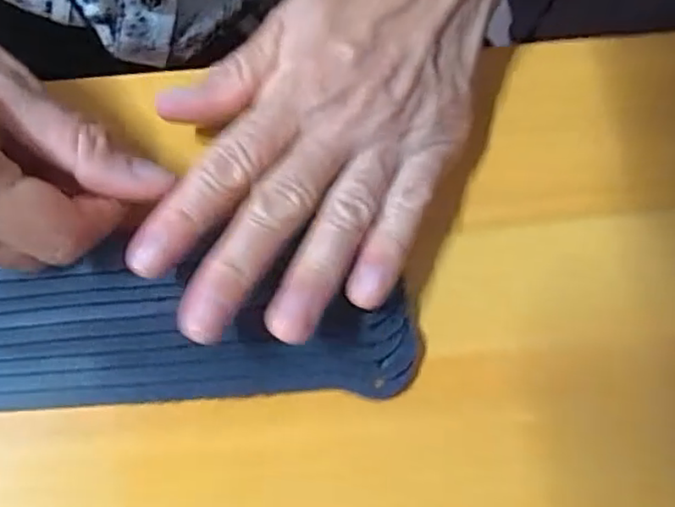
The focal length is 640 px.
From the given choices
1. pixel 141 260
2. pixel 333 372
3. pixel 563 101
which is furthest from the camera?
pixel 563 101

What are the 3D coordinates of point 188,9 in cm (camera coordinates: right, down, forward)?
(-6.8, -11.0, 28.6)

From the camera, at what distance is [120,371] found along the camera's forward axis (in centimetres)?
20.6

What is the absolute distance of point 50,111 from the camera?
187mm

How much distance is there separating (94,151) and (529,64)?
174mm

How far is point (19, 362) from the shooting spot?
200mm

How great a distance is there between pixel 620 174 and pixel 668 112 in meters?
0.038

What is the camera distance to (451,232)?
0.247 m

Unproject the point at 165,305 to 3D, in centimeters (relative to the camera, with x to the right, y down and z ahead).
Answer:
(-5.9, 1.8, 21.0)

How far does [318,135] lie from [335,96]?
0.014 m

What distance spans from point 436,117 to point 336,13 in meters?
0.049

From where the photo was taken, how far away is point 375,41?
22.1cm

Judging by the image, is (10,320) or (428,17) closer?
(10,320)

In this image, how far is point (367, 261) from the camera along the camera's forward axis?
0.212 meters

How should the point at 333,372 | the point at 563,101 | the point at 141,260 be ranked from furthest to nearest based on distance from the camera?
the point at 563,101 > the point at 333,372 > the point at 141,260

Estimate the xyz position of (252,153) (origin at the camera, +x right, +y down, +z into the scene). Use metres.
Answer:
(-0.029, -0.033, 0.213)

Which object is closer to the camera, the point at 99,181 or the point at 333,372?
the point at 99,181

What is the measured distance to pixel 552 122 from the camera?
0.884ft

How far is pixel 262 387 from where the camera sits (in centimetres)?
21.0

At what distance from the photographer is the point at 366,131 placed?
21.8cm

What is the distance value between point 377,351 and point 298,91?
9.2cm

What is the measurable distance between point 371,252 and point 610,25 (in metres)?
0.485
